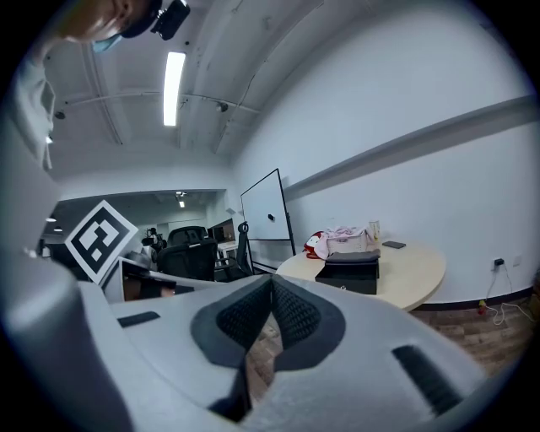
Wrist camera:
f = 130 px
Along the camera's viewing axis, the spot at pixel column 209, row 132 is 2.45 m out.
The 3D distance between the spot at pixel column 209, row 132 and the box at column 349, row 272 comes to 3.36 m.
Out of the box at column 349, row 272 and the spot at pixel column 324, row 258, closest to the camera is the box at column 349, row 272.
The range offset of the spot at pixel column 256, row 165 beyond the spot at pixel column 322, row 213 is 0.80 m.
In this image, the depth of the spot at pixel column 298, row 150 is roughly 1.37 m.
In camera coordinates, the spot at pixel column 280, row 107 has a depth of 1.49 m.
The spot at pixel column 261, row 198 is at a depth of 1.81 m.
